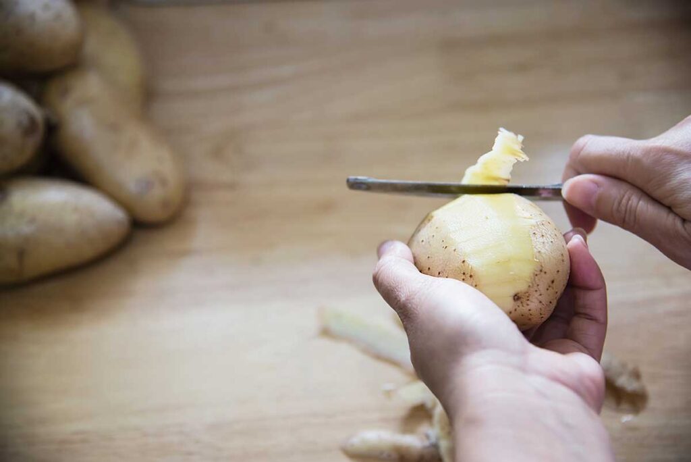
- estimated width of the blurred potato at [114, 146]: 2 inches.
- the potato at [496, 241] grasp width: 3 inches.
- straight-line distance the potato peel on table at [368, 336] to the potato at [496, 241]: 5 inches.
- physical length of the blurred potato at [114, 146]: 4 inches.
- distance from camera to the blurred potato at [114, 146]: 20 inches.
